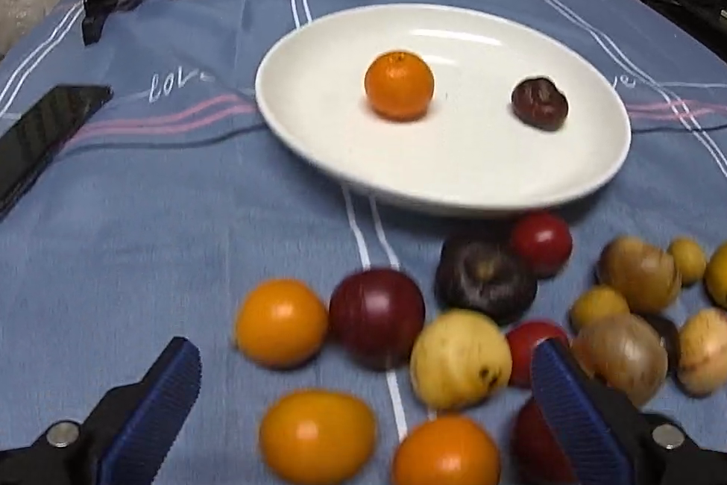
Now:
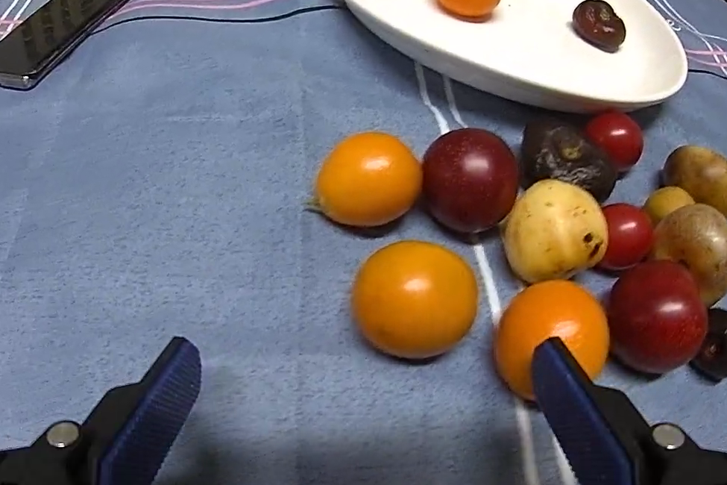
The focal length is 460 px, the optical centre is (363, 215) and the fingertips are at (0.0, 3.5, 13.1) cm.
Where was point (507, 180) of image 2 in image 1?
[407, 316]
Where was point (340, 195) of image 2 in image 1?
[255, 339]
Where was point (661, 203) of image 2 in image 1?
[586, 309]
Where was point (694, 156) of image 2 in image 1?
[624, 252]
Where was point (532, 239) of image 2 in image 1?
[427, 377]
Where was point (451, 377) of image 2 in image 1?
out of view
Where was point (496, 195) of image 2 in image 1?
[396, 332]
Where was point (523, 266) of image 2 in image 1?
[425, 397]
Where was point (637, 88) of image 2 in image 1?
[571, 178]
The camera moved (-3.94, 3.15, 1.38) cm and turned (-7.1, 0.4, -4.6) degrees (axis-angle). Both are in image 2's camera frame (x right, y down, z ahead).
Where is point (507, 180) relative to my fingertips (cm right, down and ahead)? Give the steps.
Same point in image 1: (407, 316)
Lens distortion: small
Without the rotation = (407, 316) rotated by (7.1, -0.4, 4.6) degrees = (397, 261)
Shift in x = 397 - 507 = -110 px
Pixels from centre = 397 - 363 = 34 px
Depth = (focal length × move right - pixels from centre × move ahead) / shift = (460 × (-3.94) - 34 × 1.38) / (-110) = (-1812.4 - 46.92) / (-110) = -1859.32 / (-110) = 16.9 cm
Right of the camera ≈ 5.5 cm
Down from the camera ≈ -1.3 cm
Offset = (right, down, depth) - fingertips = (5.5, -1.3, 16.9) - (0.0, 3.5, 13.1) = (5.5, -4.8, 3.8) cm
Between the fingers? no
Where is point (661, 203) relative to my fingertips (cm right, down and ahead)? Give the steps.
Same point in image 1: (586, 309)
Lens distortion: too large to triangulate
Depth by eye ≈ 17.6 cm
Right of the camera ≈ 13.5 cm
Down from the camera ≈ -0.5 cm
Offset = (right, down, depth) - fingertips = (13.5, -0.5, 17.6) - (0.0, 3.5, 13.1) = (13.5, -4.0, 4.5) cm
Between the fingers? no
